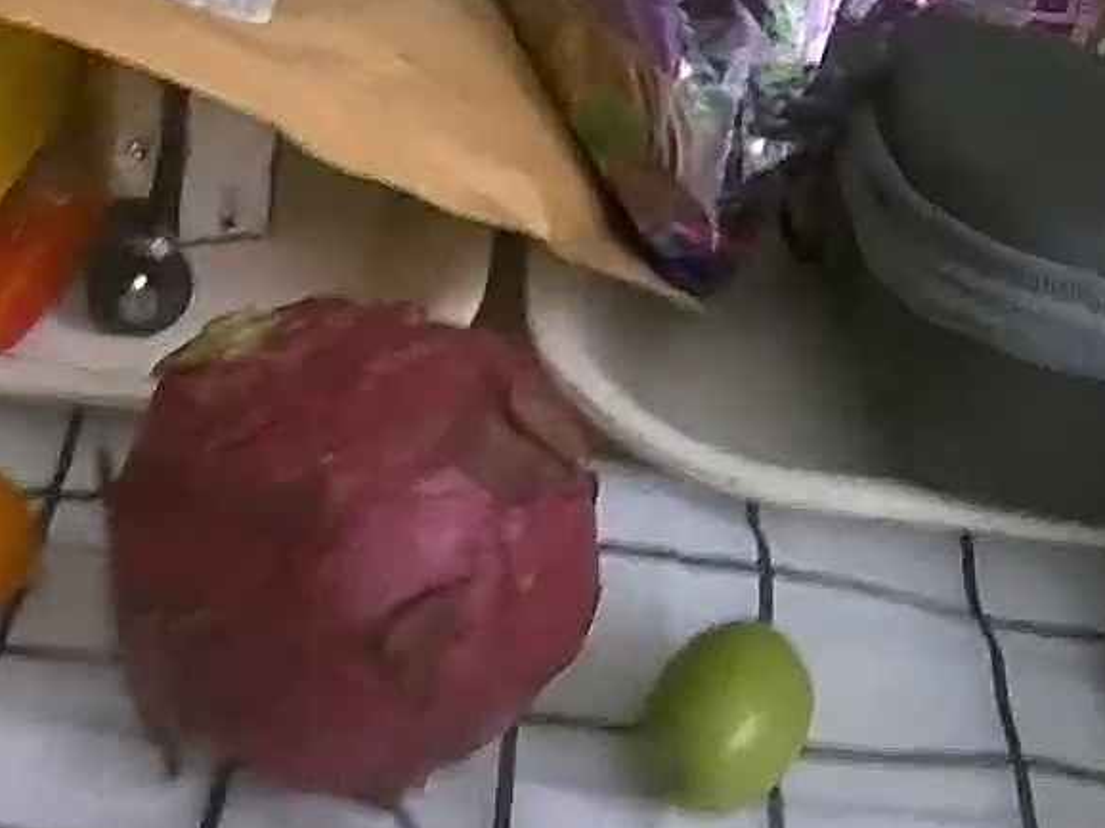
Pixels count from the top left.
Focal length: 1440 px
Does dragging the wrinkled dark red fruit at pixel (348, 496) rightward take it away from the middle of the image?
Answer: no
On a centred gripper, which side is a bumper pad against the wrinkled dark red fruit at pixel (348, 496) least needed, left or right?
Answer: right
